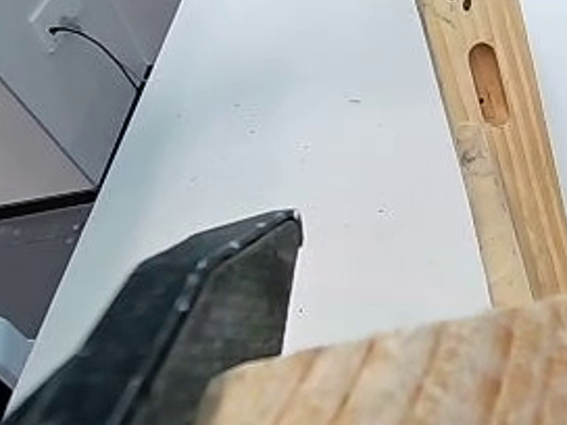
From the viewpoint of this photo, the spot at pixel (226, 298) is 7.8 cm away.
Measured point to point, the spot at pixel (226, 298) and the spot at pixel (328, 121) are 43.4 cm apart.
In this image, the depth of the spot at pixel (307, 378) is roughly 7.1 cm.
